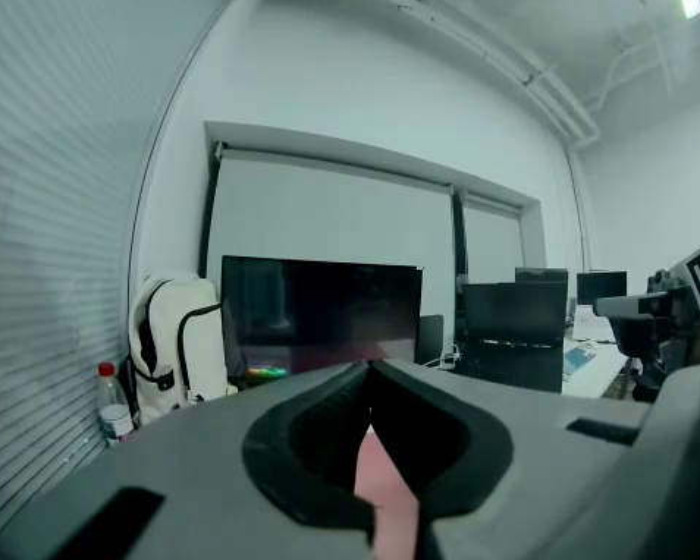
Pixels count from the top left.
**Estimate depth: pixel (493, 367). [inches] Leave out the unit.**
26.6

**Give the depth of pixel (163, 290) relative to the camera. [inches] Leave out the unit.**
16.2

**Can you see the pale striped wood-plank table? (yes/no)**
no

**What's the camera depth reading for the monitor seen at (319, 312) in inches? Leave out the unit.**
25.5

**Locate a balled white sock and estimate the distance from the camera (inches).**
not in the image

